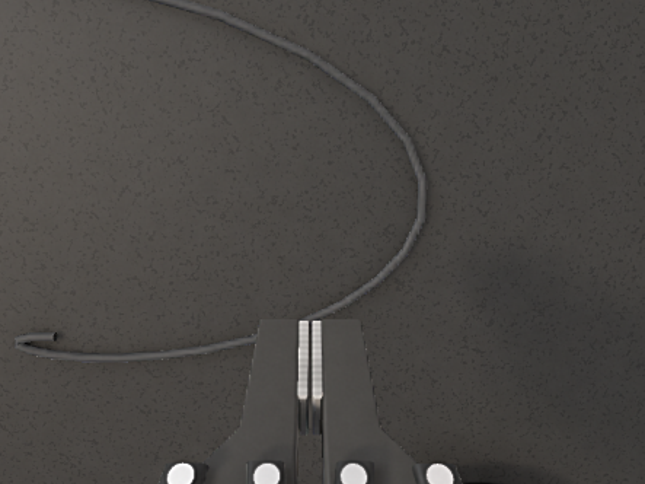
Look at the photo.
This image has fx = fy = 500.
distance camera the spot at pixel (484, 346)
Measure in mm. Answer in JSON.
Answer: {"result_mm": 233}
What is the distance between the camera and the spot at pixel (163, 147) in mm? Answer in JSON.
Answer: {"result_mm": 203}
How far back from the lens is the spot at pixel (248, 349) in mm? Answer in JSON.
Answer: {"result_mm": 226}
